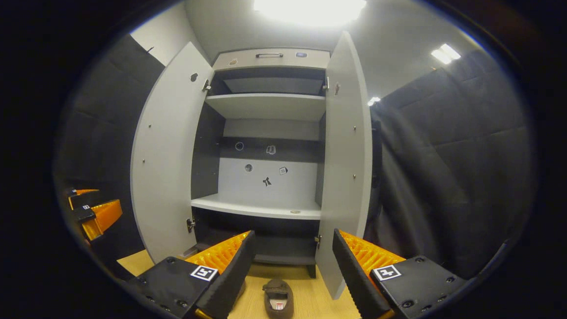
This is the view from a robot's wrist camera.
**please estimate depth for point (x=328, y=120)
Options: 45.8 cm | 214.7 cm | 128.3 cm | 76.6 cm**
45.8 cm

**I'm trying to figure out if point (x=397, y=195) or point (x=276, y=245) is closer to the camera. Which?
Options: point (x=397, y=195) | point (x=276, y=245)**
point (x=276, y=245)

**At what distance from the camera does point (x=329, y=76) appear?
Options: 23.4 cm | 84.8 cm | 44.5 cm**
44.5 cm

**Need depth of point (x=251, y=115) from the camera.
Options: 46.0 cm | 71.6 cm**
71.6 cm

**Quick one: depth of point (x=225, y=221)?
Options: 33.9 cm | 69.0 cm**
69.0 cm

